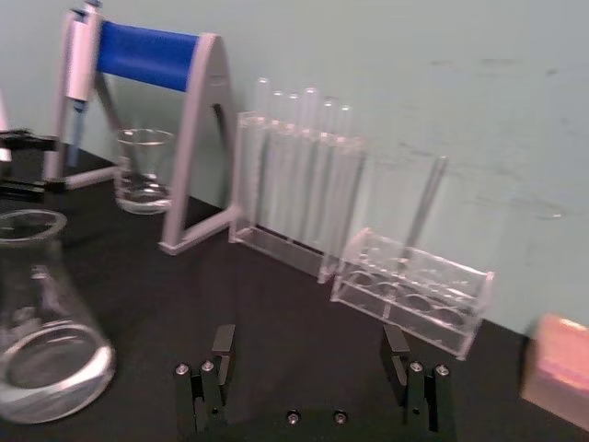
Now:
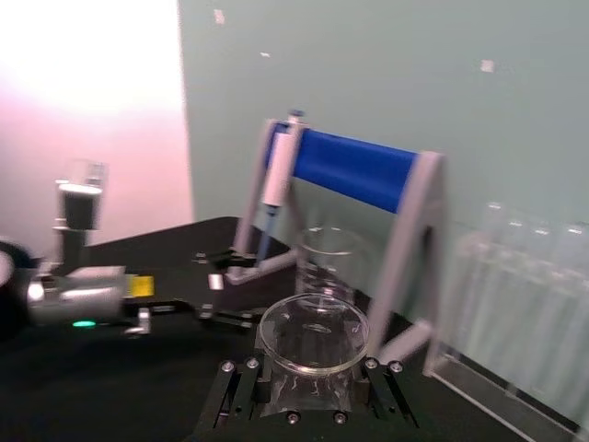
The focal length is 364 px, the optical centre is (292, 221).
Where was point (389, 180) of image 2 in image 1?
[179, 62]
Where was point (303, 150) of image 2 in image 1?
[104, 42]
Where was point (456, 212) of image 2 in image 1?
[247, 101]
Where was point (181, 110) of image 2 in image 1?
out of view
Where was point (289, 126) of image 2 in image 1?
[86, 15]
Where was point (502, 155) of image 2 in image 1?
[273, 45]
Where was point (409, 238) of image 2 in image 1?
[196, 110]
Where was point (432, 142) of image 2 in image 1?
[224, 38]
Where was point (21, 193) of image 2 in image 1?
out of view
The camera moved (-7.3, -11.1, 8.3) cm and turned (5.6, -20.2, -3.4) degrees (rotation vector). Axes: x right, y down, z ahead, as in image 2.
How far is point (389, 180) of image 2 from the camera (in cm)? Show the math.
In image 1: (179, 62)
Lens distortion: small
Corrected for the turn = (179, 62) rotated by (-5.6, 20.2, 3.4) degrees = (320, 106)
Shift in y = 106 − 180 = -74 px
Pixels from centre = 106 − 221 = -115 px
Depth = (focal length × move down − pixels from centre × move ahead) ÷ shift = (364 × (-11.1) − (-115) × 8.3) ÷ (-74) = (-4040.4 − (-954.5)) ÷ (-74) = -3085.9 ÷ (-74) = 41.7 cm
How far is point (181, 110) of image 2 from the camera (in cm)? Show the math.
In image 1: out of view, so can't triangulate
Depth by eye ≈ 103.5 cm
